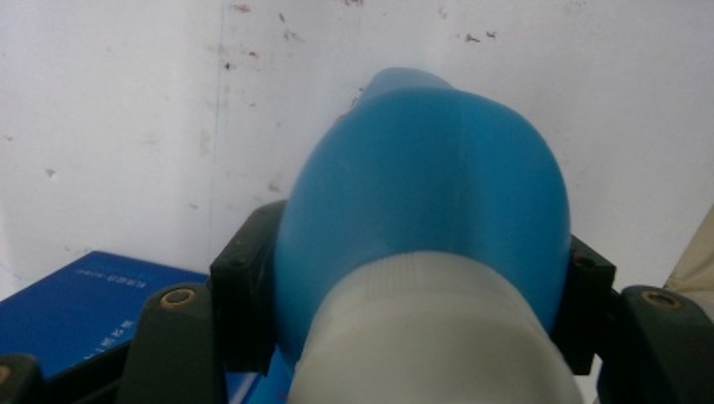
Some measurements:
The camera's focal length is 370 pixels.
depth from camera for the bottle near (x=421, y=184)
~2.9 inches
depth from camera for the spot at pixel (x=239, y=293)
~2.9 inches
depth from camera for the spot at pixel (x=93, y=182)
~9.0 inches
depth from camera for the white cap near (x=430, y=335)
~2.0 inches
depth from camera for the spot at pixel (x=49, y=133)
~8.7 inches
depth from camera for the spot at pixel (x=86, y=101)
~8.4 inches
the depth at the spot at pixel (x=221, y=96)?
~8.2 inches
